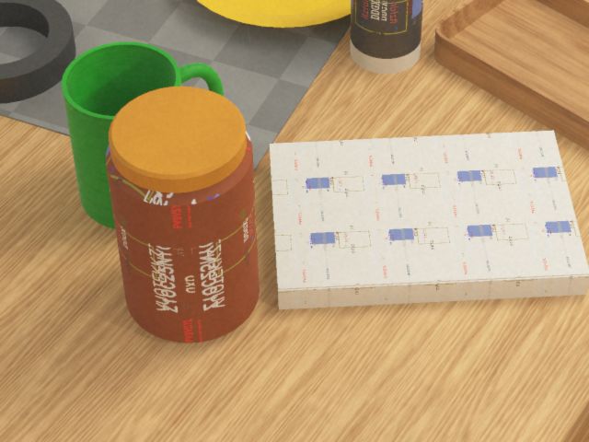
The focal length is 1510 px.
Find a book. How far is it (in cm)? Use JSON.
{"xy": [423, 220], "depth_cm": 102.5}
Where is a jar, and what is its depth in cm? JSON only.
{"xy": [184, 213], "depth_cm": 88.5}
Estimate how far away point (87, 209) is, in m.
1.053
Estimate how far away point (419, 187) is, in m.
1.047
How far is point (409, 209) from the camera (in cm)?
103.2
